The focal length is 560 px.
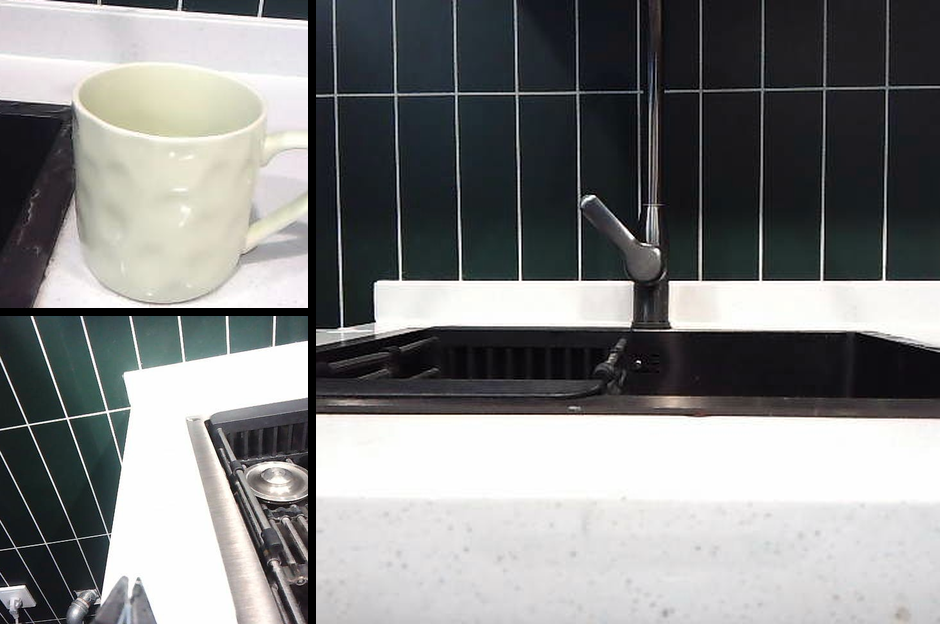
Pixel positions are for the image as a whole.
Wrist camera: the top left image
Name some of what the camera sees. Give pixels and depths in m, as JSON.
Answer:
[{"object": "cream dimpled mug", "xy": [169, 183], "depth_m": 0.238}]

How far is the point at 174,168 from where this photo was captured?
9.22 inches

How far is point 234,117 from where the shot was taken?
283 mm

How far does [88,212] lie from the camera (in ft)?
0.861

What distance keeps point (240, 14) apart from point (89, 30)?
0.482 ft

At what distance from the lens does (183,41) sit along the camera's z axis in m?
0.536

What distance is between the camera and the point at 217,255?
0.265 meters

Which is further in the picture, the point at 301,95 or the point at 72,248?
the point at 301,95

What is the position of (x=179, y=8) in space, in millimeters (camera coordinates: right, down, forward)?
(24, -141, 535)

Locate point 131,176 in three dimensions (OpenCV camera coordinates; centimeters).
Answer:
(-1.0, 1.0, 23.7)

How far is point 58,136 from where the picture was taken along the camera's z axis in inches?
16.34

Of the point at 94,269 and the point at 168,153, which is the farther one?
the point at 94,269

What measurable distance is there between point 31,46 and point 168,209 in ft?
1.162

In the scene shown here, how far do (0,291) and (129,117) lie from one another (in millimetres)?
109

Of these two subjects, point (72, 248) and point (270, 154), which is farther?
point (72, 248)

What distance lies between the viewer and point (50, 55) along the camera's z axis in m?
0.552

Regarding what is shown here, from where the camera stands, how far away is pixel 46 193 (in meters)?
0.347

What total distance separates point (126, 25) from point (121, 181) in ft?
1.059
